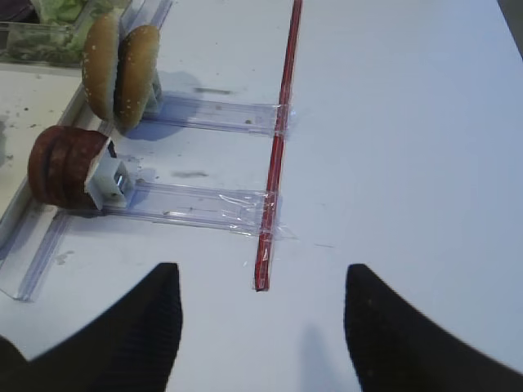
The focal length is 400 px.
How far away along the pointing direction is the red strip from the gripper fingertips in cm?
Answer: The red strip: 27cm.
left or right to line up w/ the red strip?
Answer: Confirmed: right.
